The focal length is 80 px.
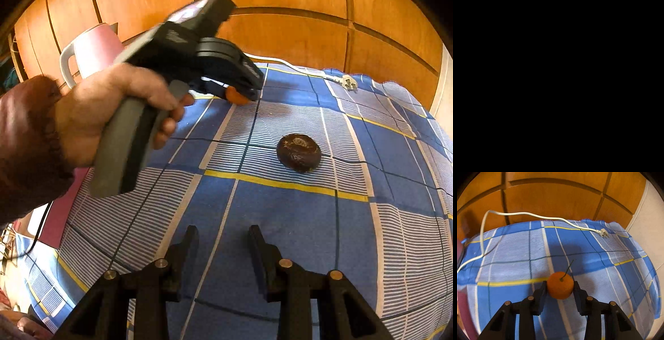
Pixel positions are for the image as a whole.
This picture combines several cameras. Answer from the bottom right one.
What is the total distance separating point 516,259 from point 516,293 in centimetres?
7.0

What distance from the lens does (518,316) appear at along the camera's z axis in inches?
3.69

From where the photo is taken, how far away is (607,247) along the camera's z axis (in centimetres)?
22.8

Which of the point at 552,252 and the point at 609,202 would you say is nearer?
the point at 552,252

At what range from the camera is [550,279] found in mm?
104

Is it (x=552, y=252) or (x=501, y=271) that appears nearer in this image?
(x=501, y=271)

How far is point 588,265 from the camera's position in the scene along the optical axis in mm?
171

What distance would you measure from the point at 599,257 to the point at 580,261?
6.3cm

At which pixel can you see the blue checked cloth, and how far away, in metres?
(515, 252), 0.160 metres

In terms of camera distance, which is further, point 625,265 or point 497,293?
point 625,265

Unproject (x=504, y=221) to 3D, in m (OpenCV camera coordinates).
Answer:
(-0.211, -0.153, 0.219)

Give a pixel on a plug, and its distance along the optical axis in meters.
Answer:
[603,234], 0.251 meters

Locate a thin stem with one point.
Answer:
(567, 270)

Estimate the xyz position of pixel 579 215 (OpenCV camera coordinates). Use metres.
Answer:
(0.082, -0.201, 0.294)

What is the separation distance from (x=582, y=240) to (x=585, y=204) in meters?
0.183

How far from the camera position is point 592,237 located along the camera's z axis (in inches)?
9.56

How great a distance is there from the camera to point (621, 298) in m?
0.134

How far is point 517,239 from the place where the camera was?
18.3 centimetres

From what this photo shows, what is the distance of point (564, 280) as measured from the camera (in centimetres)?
10.0
